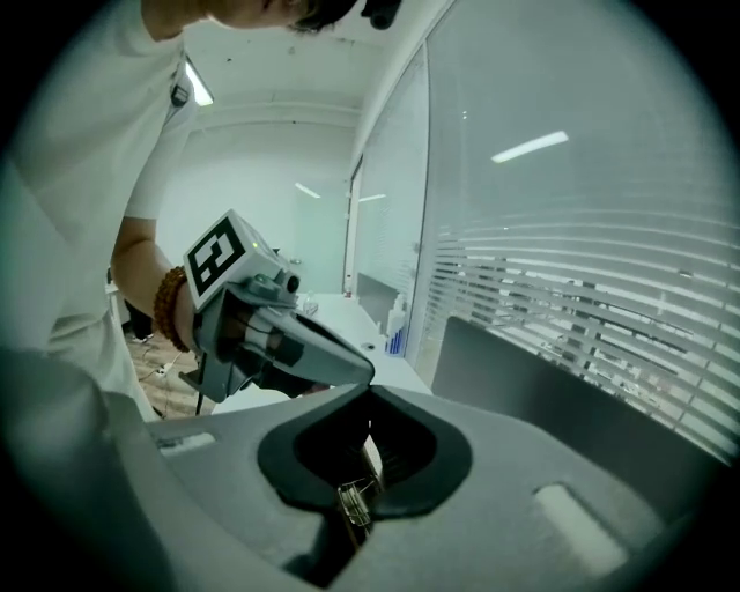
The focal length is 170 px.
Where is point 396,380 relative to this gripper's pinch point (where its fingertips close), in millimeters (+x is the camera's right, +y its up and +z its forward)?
(85, -219, 412)

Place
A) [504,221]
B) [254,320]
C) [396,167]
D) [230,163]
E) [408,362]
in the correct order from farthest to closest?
1. [230,163]
2. [396,167]
3. [408,362]
4. [504,221]
5. [254,320]

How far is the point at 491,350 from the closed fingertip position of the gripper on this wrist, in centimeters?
29.3

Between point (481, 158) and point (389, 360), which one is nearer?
point (481, 158)

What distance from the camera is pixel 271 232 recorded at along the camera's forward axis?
7.100 ft

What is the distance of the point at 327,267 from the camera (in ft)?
7.936

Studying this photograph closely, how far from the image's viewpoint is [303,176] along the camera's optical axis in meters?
2.040

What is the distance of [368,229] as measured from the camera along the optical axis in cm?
120.4

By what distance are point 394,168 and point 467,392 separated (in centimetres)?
97.3

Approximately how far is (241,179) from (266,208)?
0.637 meters

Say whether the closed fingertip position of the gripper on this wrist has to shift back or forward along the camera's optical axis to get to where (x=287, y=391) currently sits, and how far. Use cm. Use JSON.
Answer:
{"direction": "forward", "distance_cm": 5.0}

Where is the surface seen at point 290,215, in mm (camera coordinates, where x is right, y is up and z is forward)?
(-1112, 1101, 2155)

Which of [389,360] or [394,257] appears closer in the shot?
[389,360]

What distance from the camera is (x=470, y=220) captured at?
376 millimetres

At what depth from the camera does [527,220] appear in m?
0.242

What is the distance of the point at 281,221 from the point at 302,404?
263.6cm

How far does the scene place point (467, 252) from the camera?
1.284 ft

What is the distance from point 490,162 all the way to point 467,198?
0.342 ft

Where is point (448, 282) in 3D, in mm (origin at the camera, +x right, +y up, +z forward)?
(211, 35, 457)

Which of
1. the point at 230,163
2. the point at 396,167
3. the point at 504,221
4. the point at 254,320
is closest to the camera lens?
the point at 254,320

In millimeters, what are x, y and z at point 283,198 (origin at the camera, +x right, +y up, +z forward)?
(-1209, 1342, 2076)

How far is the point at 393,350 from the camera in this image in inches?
25.72

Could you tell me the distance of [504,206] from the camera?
0.930 feet

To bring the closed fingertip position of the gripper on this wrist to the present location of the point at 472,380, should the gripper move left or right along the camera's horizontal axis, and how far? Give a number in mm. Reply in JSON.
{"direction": "right", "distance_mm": 218}

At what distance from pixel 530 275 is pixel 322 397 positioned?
363mm

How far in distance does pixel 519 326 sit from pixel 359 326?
74.6 cm

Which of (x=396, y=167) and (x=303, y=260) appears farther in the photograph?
(x=303, y=260)
